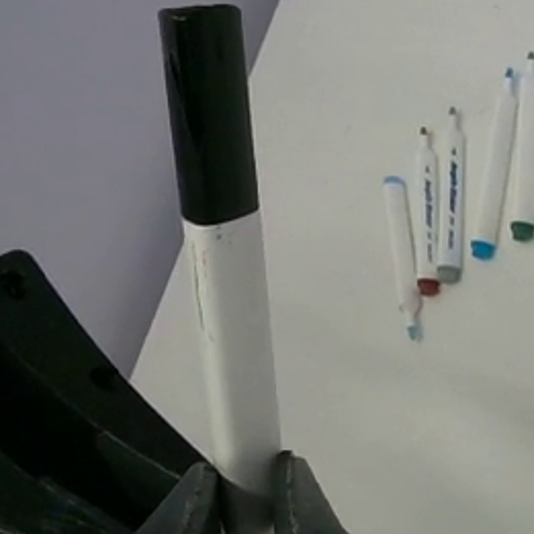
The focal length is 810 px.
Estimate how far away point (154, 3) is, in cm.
65.6
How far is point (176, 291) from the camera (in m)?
0.696
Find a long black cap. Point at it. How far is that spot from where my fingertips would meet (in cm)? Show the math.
Where the fingertips would meet: at (249, 478), depth ~ 14.9 cm
Long black cap: at (205, 113), depth ~ 11.8 cm
Forward = object depth - fingertip depth = 11.8 - 14.9 = -3.1 cm
Right of the fingertips ~ -0.5 cm
Down from the fingertips ~ -5.7 cm
Distance = sqrt(forward**2 + right**2 + down**2) = sqrt((-3.1)**2 + (-0.5)**2 + (-5.7)**2) = 6.5 cm
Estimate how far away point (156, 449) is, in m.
0.180
